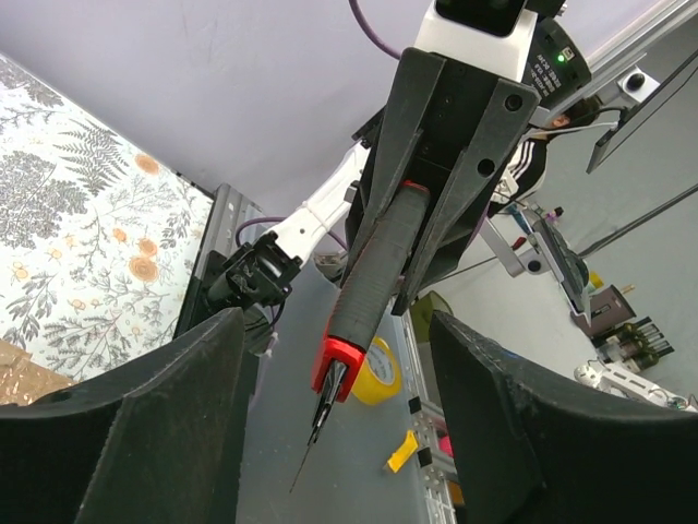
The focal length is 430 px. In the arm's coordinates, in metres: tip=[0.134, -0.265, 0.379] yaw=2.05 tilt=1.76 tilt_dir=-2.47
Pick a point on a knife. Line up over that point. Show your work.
Knife: at (377, 272)
Spot straight below the gripper: (336, 317)
Error right in the picture: about 0.004 m
Error up in the picture: about 0.014 m
Picture right, in the arm's axes = (cos(yaw), sin(yaw)) = (cos(2.05), sin(2.05)) = (-0.461, 0.887)
Picture up, in the arm's axes = (-sin(yaw), cos(yaw)) = (-0.887, -0.461)
Move = error right * picture right + error up * picture up = 0.004 * (-0.461, 0.887) + 0.014 * (-0.887, -0.461) = (-0.014, -0.003) m
New position = tip + move = (0.134, -0.265) + (-0.014, -0.003) = (0.120, -0.268) m
Distance to move = sqrt((-0.014)^2 + (-0.003)^2) = 0.014 m
Lined up before the move (within 0.02 m)? 0.014 < 0.02, so yes
